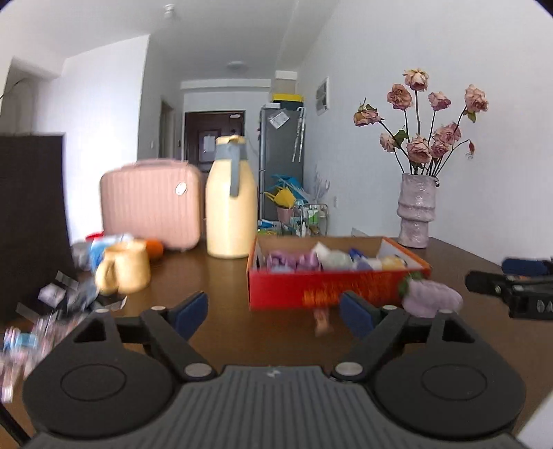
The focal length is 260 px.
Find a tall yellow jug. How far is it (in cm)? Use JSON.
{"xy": [231, 187], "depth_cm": 60.0}
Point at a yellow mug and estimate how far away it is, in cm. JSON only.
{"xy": [123, 270], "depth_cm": 43.0}
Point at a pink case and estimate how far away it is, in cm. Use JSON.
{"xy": [150, 198], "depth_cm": 63.5}
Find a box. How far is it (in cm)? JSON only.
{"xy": [300, 289], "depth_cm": 39.9}
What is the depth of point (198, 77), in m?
3.91
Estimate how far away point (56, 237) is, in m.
0.40
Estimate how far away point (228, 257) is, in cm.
65.7
